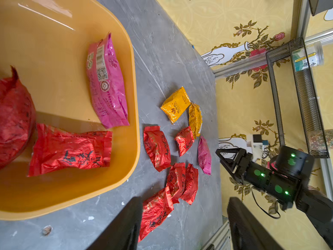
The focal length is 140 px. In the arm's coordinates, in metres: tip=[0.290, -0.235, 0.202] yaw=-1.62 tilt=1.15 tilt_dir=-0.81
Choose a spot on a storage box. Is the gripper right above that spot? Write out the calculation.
Storage box: at (131, 141)
Going straight down, the gripper lands at: (79, 186)
Gap right in the image: about 0.065 m
Gap up in the image: about 0.059 m
Image right, in the arm's axes = (cos(yaw), sin(yaw)) = (cos(-1.62), sin(-1.62)) = (-0.049, -0.999)
Image up, in the arm's axes = (-sin(yaw), cos(yaw)) = (0.999, -0.049)
Move = gap right * image right + gap up * image up = 0.065 * (-0.049, -0.999) + 0.059 * (0.999, -0.049) = (0.056, -0.068) m
Target = tip + move = (0.290, -0.235) + (0.056, -0.068) = (0.346, -0.303) m
Distance to move = sqrt(0.056^2 + (-0.068)^2) = 0.088 m
Lined up (within 0.02 m)? 0.088 >= 0.02, so no
